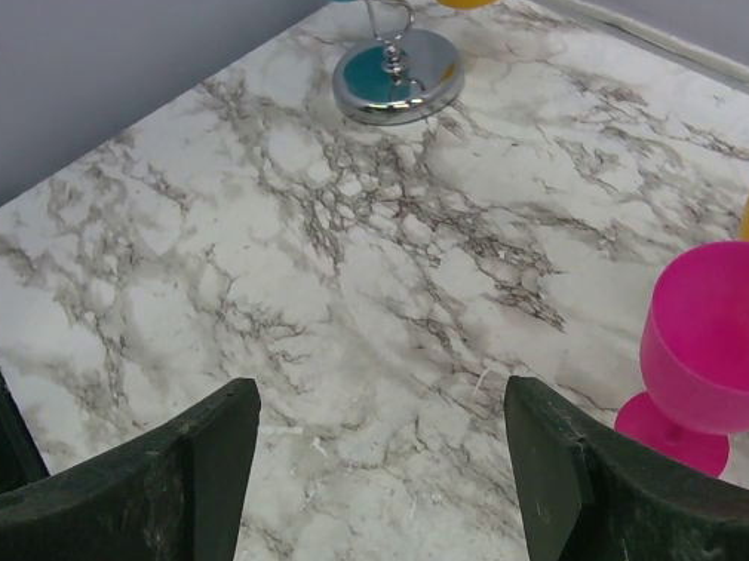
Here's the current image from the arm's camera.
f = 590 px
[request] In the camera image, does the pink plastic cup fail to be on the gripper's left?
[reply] yes
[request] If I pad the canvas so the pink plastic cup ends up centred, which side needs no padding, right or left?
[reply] left
